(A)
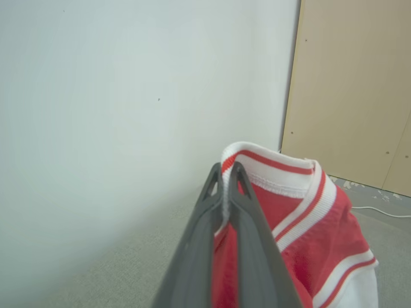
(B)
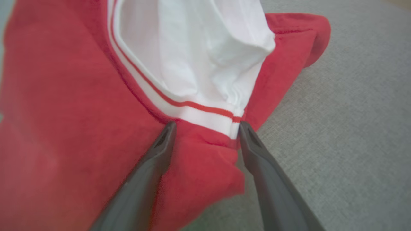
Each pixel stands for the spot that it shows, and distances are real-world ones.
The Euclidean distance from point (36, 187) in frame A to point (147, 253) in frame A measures 9.5 inches.
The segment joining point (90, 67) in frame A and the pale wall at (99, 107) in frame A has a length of 3.0 inches.
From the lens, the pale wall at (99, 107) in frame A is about 17.2 inches away.
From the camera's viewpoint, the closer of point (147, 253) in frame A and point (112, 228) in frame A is point (147, 253) in frame A.
